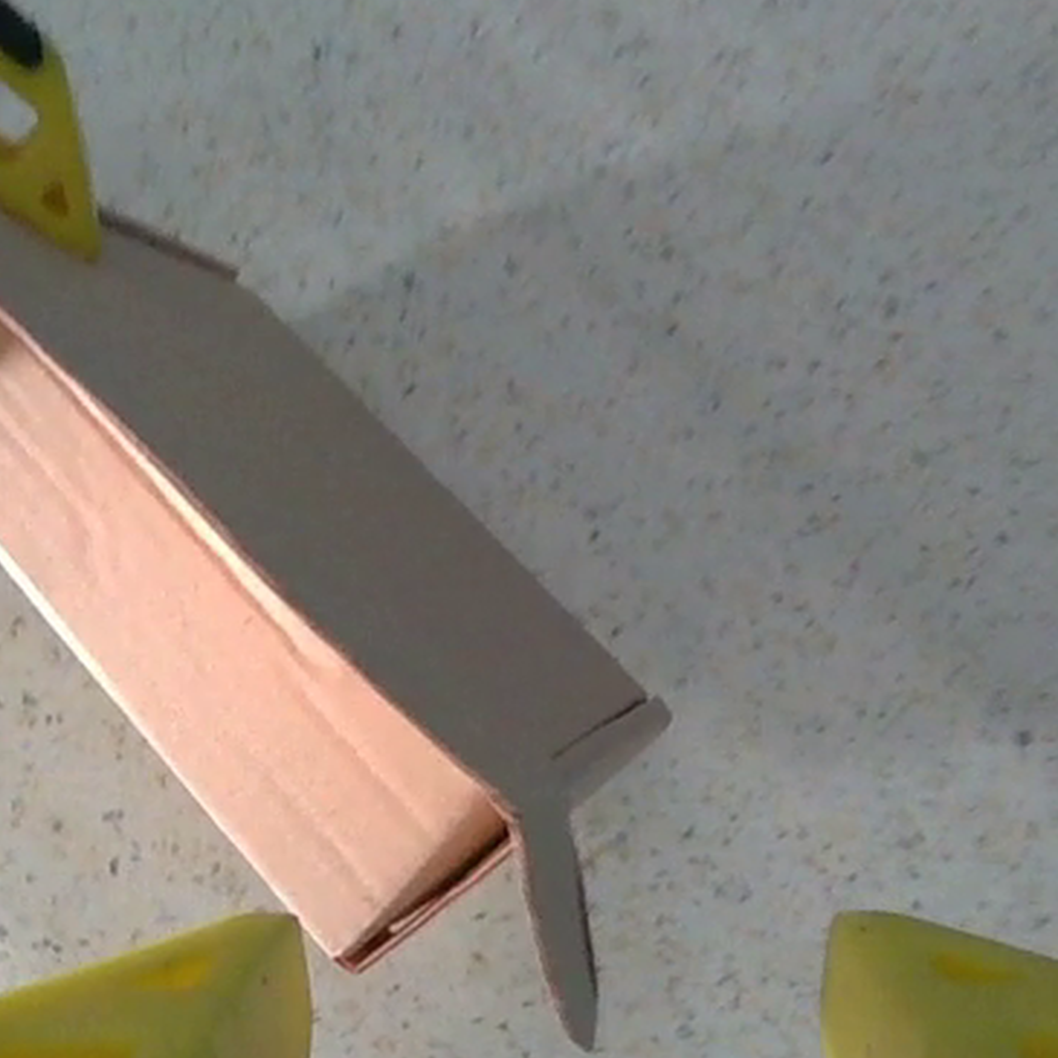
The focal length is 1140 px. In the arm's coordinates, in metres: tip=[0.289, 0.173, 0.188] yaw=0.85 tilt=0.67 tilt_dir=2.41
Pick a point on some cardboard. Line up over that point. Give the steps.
Cardboard: pixel (404, 778)
Spot straight below the gripper: (557, 903)
Gap right in the picture ≈ -0.021 m
Gap up in the picture ≈ 0.016 m
Picture right, in the arm's axes = (cos(yaw), sin(yaw)) = (cos(0.85), sin(0.85)) = (0.660, 0.751)
Picture up, in the arm's axes = (-sin(yaw), cos(yaw)) = (-0.751, 0.660)
Move = gap right × picture right + gap up × picture up = -0.021 × (0.660, 0.751) + 0.016 × (-0.751, 0.660) = (-0.026, -0.005) m
Goal = tip + move = (0.289, 0.173) + (-0.026, -0.005) = (0.263, 0.168) m
Distance to move = √((-0.026)² + (-0.005)²) = 0.026 m
Lined up already (within 0.02 m)? 0.026 ≥ 0.02, so no
